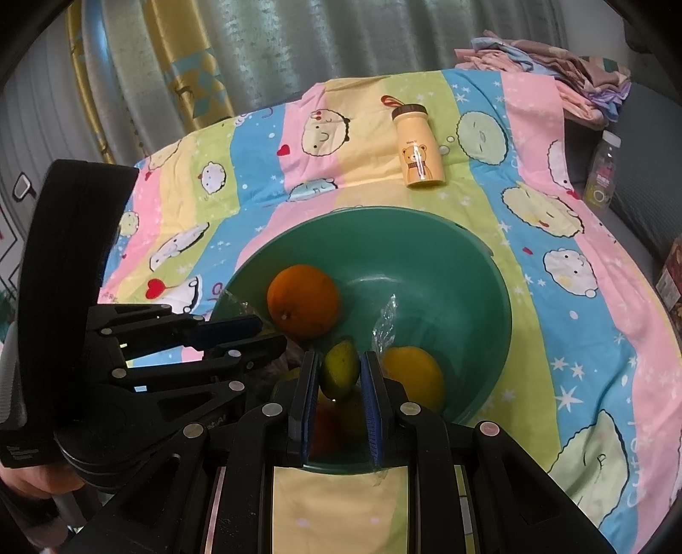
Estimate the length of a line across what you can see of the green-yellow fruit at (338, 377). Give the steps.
True size: about 3.0 cm
Edge pixels: (333, 399), (347, 339)
Size in the image = sqrt((347 - 333)^2 + (399 - 339)^2) = 62 px
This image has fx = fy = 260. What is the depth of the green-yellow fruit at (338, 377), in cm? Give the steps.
Distance from the camera = focal length * true size / size in the image = 260 * 3.0 / 62 = 12.6 cm
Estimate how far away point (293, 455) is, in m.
0.065
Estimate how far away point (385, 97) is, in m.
0.383
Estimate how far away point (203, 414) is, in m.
0.078
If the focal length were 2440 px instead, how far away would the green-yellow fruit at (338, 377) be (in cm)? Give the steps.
Distance from the camera = focal length * true size / size in the image = 2440 * 3.0 / 62 = 118.1 cm
